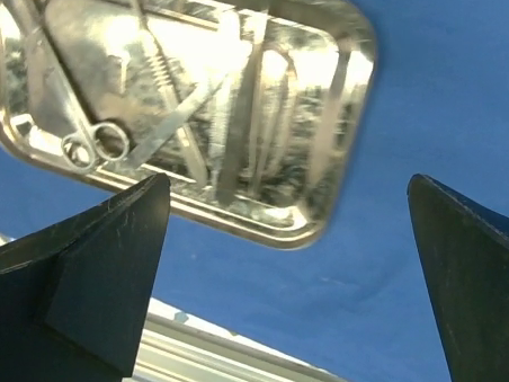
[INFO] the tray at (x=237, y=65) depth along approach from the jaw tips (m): 0.110
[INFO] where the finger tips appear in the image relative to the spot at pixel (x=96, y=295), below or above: above
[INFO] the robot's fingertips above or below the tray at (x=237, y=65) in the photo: below
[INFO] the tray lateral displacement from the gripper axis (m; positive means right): -0.031
